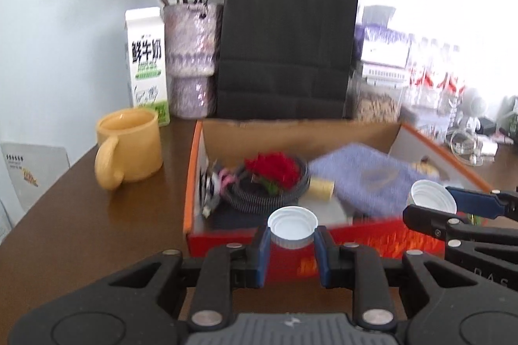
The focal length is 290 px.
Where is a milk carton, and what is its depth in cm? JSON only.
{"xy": [147, 61], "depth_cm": 47.4}
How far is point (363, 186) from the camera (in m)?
0.311
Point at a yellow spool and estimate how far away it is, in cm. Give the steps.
Position in the image: (321, 190)
Endpoints: (309, 186), (333, 192)
Size in the image = √((333 − 309)² + (192 − 186)²) = 25 px
True size ≈ 2.5 cm
Distance from the camera = focal length × true size / size in the image = 290 × 2.5 / 25 = 29.0 cm
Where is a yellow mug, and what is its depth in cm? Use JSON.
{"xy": [129, 147], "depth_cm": 34.1}
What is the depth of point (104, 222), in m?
0.286
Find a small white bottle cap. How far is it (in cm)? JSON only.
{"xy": [292, 227], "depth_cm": 15.1}
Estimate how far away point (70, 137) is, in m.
0.714
